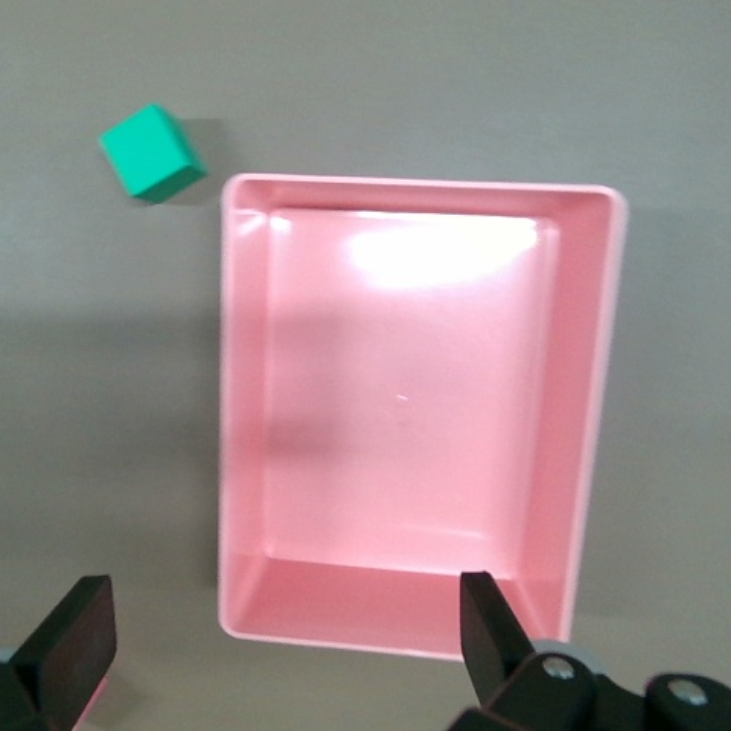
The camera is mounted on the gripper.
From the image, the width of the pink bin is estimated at 24.8 cm.
